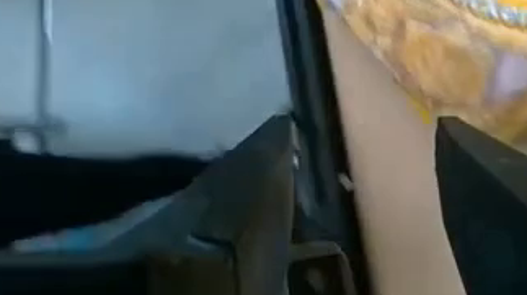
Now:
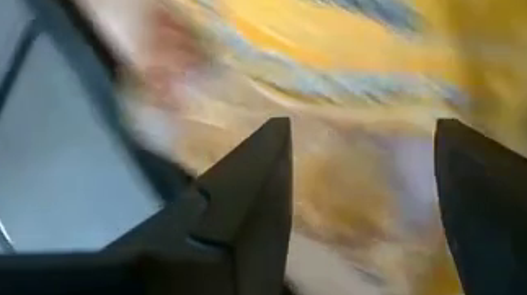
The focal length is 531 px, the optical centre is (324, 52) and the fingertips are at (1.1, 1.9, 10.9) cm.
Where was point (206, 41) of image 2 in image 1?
out of view
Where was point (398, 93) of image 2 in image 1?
[519, 20]
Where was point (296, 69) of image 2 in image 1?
out of view
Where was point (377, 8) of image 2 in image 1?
out of view
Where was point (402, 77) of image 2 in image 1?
[526, 10]
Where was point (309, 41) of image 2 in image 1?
out of view
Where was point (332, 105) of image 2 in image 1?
[470, 12]
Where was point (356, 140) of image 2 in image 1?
[476, 40]
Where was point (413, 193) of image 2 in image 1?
[500, 86]
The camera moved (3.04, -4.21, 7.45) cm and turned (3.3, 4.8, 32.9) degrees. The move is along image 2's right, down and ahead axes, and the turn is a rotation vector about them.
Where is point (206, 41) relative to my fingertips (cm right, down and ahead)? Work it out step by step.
In image 1: out of view, so can't triangulate
Depth: about 17.1 cm
Right of the camera = (x - centre x) * depth / focal length = (206 - 324) * 17.1 / 531 = -3.8 cm
Down from the camera = (y - centre y) * depth / focal length = (41 - 52) * 17.1 / 531 = -0.4 cm
From the fingertips = (right, down, depth) - fingertips = (-3.8, -0.4, 17.1) - (1.1, 1.9, 10.9) = (-4.9, -2.3, 6.2) cm
If I closed now, would that point be between the fingertips? no
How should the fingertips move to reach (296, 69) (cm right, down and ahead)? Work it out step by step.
In image 1: out of view, so can't triangulate
Depth: about 15.0 cm
Right of the camera = (x - centre x) * depth / focal length = (296 - 324) * 15.0 / 531 = -0.8 cm
Down from the camera = (y - centre y) * depth / focal length = (69 - 52) * 15.0 / 531 = 0.5 cm
From the fingertips = (right, down, depth) - fingertips = (-0.8, 0.5, 15.0) - (1.1, 1.9, 10.9) = (-1.9, -1.4, 4.1) cm
If I closed now, would that point be between the fingertips? no
